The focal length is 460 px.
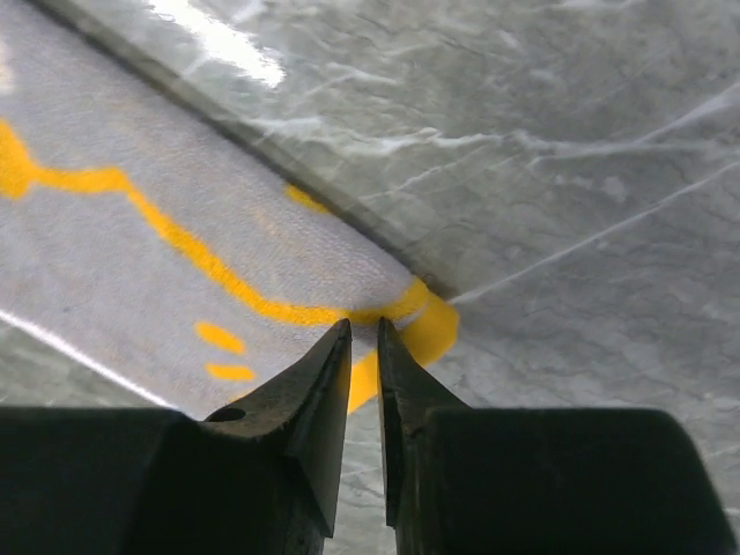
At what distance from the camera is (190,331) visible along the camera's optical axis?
178 mm

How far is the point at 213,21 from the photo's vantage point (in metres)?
0.117

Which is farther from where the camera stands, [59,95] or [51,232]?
[51,232]

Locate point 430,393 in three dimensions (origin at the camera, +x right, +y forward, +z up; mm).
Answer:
(10, 87, -23)

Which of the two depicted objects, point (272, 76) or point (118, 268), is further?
point (118, 268)

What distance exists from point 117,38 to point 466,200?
4.23 inches

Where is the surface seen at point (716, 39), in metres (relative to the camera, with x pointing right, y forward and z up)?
(0.079, 0.106, 0.055)

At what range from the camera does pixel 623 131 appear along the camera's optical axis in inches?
4.71

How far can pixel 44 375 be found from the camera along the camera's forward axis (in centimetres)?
21.5

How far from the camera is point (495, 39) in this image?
111 mm

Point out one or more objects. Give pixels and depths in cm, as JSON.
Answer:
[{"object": "towel", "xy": [150, 266], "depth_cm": 16.1}]

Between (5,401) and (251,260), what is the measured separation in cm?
18.4

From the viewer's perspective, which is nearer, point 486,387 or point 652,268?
point 652,268

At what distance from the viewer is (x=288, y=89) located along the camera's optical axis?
12.5 cm

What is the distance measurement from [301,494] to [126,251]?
12.5 centimetres

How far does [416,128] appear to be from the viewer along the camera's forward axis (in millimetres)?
127

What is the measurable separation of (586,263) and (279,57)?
0.360ft

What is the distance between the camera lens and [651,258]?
5.51 inches
